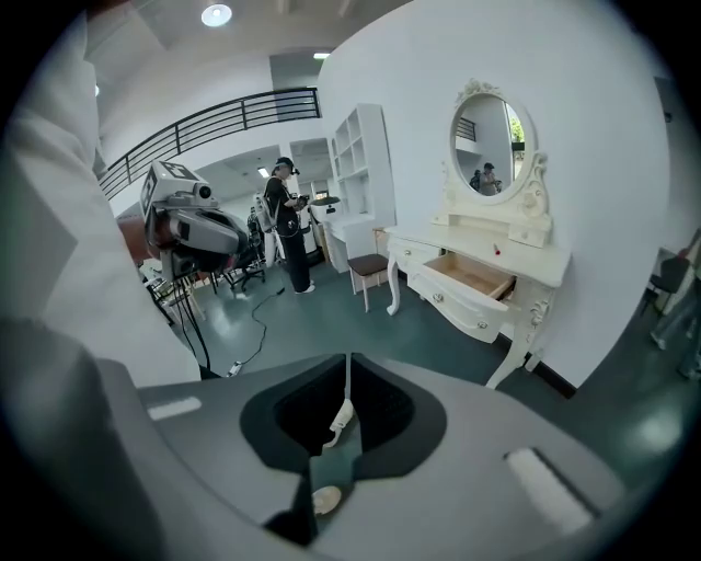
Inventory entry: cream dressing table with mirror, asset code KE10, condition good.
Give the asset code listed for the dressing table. KE10
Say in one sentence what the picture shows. The picture shows a gripper's fisheye view of a white-walled room with an ornate cream vanity, a chair, shelving and a person in dark clothes standing in the background.
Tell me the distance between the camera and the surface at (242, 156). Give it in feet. 8.7 ft.
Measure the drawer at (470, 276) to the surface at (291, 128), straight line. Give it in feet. 12.0 ft.
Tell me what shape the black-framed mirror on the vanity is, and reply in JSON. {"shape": "oval", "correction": "The mirror's frame is white or cream, not black."}
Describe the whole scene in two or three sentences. A wide fisheye view shows a bright room with white walls, a dark green floor and a railed balcony above. An ornate cream vanity with a mirror and a pulled-out drawer stands against the wall, with a chair and white shelving nearby. A person in dark clothes and a cap stands further back, and grey gripper hardware fills the foreground.
